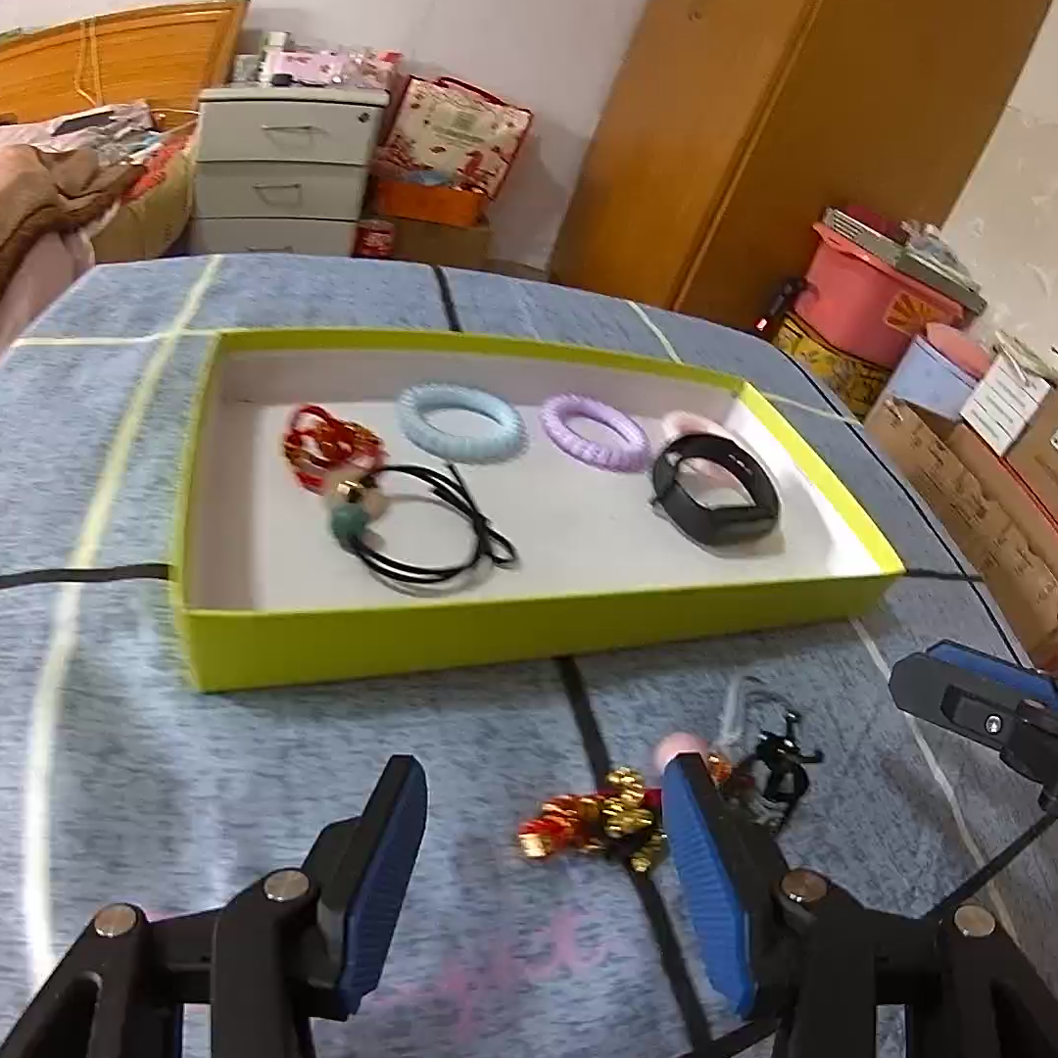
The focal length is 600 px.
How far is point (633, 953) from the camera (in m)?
0.133
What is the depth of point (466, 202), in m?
1.292
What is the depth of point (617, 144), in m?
1.202
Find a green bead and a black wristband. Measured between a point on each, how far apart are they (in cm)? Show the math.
Green bead: at (352, 520), depth ≈ 18.3 cm
Black wristband: at (710, 525), depth ≈ 23.7 cm
Offset across the image ≈ 12.9 cm
Depth offset = 23.7 - 18.3 = 5.4 cm
Distance = √(offset across the image² + depth offset²) = √(12.9² + 5.4²) = 14.0 cm
